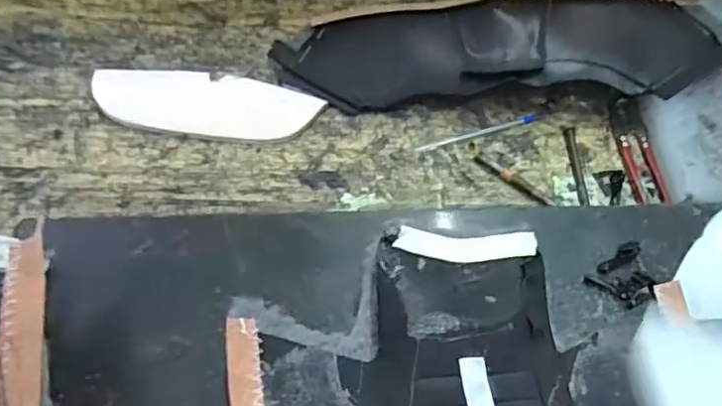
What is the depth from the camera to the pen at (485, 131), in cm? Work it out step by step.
Edge pixels: (415, 152), (541, 115)
True size parallel to the image plane: about 9.7 cm
Size in pixels = sqrt((541 - 415)^2 + (152 - 115)^2) = 131 px
Focal length: about 590 px
Distance from the camera = focal length * true size / size in pixels = 590 * 9.7 / 131 = 43.7 cm
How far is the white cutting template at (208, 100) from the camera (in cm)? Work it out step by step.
Edge pixels: (90, 82), (323, 109)
True size parallel to the image plane: about 17.1 cm
Size in pixels = sqrt((323 - 90)^2 + (109 - 82)^2) = 235 px
Distance from the camera = focal length * true size / size in pixels = 590 * 17.1 / 235 = 42.9 cm
